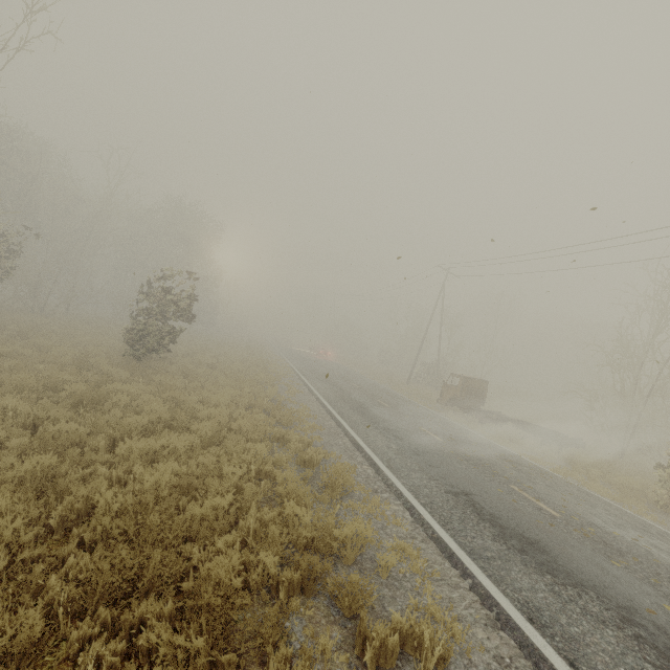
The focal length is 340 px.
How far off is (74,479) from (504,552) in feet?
25.0

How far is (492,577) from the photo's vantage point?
5.27 m

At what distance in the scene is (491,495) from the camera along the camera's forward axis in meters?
8.35

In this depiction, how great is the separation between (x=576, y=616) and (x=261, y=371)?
17.3 metres

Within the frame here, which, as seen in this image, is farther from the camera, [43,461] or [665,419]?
[665,419]

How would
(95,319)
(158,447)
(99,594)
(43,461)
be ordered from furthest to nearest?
(95,319)
(158,447)
(43,461)
(99,594)

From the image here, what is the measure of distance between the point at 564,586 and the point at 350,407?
10.7m

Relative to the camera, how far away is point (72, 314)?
92.1ft

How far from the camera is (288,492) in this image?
21.3 ft

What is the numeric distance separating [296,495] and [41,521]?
3.69 meters

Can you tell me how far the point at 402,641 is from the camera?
3.88 m

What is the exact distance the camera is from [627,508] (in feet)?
34.2

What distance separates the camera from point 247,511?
19.4 feet

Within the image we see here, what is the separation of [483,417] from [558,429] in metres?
6.51

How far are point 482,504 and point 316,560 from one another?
5.16 metres

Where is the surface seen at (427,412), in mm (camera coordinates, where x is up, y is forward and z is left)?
(-4322, 18562, -5134)

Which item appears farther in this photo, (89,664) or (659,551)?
(659,551)

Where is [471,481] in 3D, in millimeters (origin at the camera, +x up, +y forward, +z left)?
(-3964, 9094, -3709)

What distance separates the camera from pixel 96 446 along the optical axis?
23.1ft

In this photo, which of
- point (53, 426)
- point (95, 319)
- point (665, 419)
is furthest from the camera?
point (95, 319)

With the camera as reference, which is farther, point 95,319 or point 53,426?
point 95,319

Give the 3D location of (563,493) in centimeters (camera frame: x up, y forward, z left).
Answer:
(-461, 973, -665)
